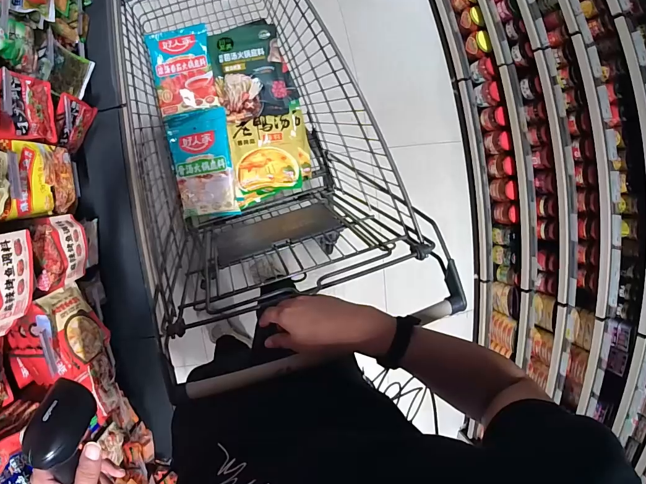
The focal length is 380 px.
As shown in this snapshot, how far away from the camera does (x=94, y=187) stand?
3.895 ft

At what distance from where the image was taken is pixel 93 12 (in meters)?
1.060

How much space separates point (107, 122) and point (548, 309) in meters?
1.815

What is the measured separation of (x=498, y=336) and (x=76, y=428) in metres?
1.696

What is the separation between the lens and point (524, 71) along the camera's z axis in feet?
4.081

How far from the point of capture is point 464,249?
5.792ft

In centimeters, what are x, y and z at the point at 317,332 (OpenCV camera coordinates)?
(-0.5, 11.6, 48.4)

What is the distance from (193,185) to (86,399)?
69.8 cm

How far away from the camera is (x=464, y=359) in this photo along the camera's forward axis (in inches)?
17.62

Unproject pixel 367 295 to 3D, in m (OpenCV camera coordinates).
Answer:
(0.192, 0.220, 1.576)

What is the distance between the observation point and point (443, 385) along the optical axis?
0.460 meters

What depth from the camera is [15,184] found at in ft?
1.782

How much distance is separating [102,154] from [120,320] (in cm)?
64.9

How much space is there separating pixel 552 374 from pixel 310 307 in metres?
1.254

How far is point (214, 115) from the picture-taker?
2.924 ft

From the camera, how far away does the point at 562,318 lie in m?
1.201

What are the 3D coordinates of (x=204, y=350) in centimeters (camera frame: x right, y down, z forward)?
(-46.4, 44.6, 144.4)
